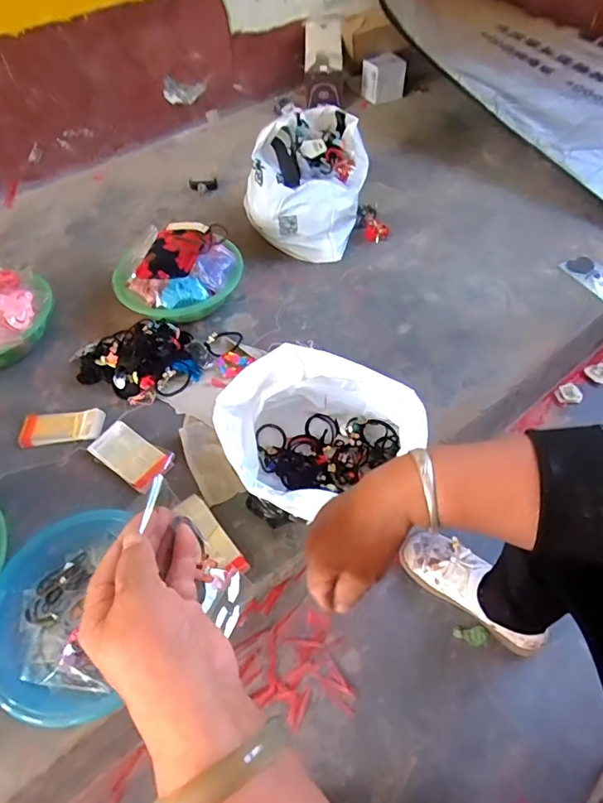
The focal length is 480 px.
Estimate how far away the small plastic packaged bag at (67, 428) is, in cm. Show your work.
Edges: (19, 432), (104, 423)
Actual size ~ 13.7 cm
Apparent size = sqrt((104 - 19)**2 + (432 - 423)**2) = 85 px
Depth = focal length * actual size / apparent size = 480 * 13.7 / 85 = 77.4 cm
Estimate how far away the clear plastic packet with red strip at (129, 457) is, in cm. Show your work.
Edges: (107, 429), (164, 474)
Actual size ~ 11.0 cm
Apparent size = sqrt((164 - 107)**2 + (474 - 429)**2) = 73 px
Depth = focal length * actual size / apparent size = 480 * 11.0 / 73 = 72.3 cm
